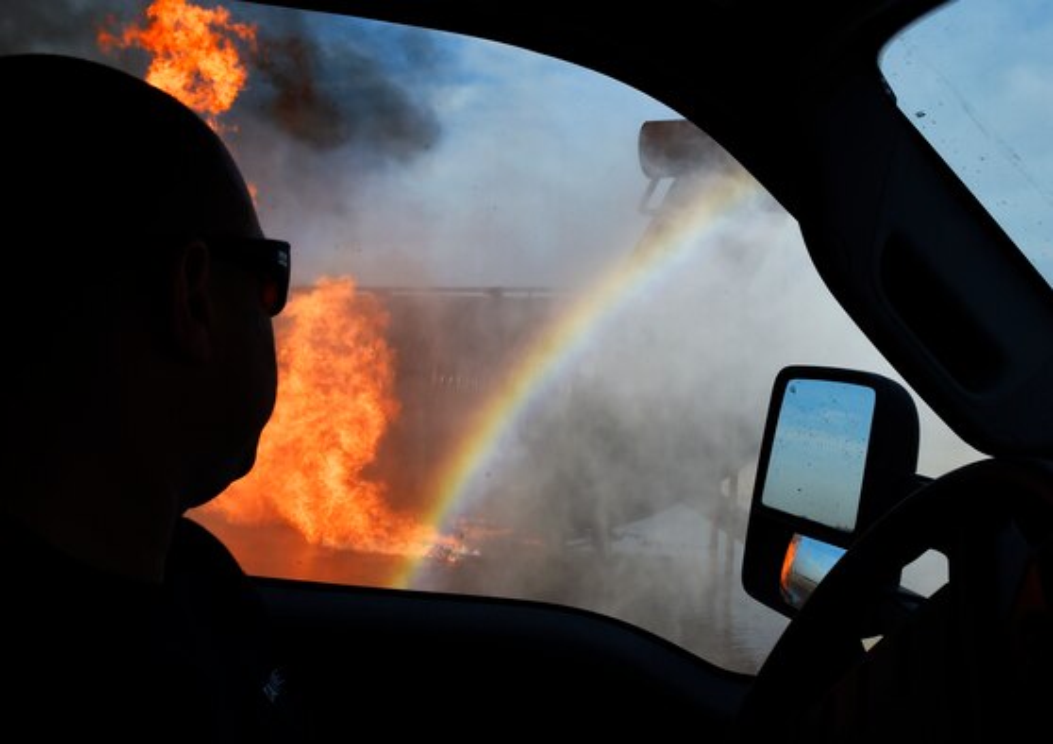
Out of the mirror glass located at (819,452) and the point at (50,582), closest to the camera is the point at (50,582).
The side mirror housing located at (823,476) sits 1.70 m from the camera.
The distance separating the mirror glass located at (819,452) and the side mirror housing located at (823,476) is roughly 0.05 m.
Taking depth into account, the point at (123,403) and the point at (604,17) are 1.09 m apart.
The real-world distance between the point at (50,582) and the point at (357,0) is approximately 1.27 m.
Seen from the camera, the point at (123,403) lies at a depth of 1.20 m.
